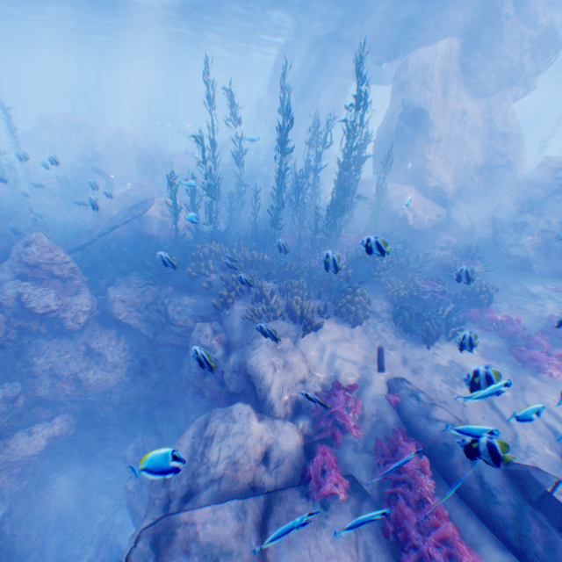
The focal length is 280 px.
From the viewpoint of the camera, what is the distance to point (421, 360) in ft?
30.0

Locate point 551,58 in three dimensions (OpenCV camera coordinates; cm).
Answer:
(1606, -1319, 1666)

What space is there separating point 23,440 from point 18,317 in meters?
4.14

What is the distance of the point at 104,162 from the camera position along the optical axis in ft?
79.3

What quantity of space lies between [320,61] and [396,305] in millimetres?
23392

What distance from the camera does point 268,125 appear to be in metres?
35.0

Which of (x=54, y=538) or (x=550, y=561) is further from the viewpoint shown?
(x=54, y=538)

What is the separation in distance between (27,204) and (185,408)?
60.8 ft

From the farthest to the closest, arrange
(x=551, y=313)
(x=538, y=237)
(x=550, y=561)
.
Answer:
(x=538, y=237) → (x=551, y=313) → (x=550, y=561)

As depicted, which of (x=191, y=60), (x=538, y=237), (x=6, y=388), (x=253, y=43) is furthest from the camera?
(x=191, y=60)

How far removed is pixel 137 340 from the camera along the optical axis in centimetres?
1148

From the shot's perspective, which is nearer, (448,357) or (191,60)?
(448,357)

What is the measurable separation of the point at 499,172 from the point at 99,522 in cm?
2813

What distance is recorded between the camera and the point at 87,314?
10.4 m

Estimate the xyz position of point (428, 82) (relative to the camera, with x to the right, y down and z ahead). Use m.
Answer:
(7.90, -10.63, 15.09)

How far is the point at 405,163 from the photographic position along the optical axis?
53.9 feet

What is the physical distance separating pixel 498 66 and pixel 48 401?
26685 millimetres

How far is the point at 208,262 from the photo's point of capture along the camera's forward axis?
12672 millimetres

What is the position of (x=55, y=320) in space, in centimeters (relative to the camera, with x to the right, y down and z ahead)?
(-801, 142, 999)

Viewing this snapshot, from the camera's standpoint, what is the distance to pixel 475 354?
31.2 feet

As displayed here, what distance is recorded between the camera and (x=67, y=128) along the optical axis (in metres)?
28.9

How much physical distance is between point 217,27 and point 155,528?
32.2 m

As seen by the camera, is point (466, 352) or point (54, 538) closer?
point (466, 352)
